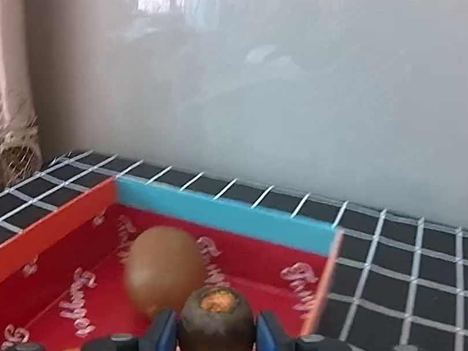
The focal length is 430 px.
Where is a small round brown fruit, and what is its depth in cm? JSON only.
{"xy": [163, 269], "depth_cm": 24.6}
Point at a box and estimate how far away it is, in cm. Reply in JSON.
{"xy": [51, 287], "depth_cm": 26.8}
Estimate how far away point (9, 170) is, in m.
0.562
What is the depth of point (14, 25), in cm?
48.1
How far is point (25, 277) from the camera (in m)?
0.243
